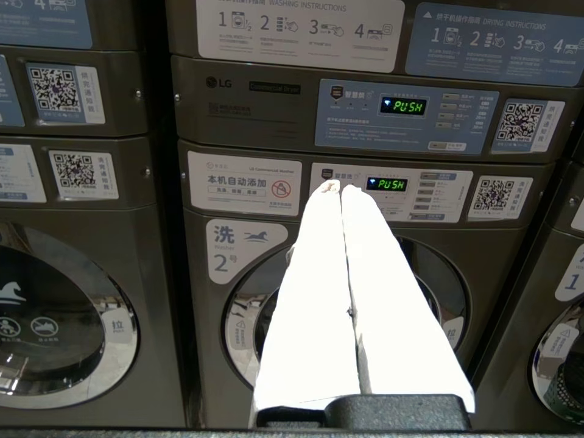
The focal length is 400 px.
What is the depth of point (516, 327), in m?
0.873
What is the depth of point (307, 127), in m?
0.611
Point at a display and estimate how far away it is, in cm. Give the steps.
Pixel: (396, 105)
Edge pixels: (381, 104), (425, 107)
Size in pixels = sqrt((425 - 381)**2 + (107 - 104)**2) = 44 px
Actual size ~ 6.7 cm
Depth = focal length * actual size / size in pixels = 400 * 6.7 / 44 = 60.9 cm
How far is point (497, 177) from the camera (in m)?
0.676
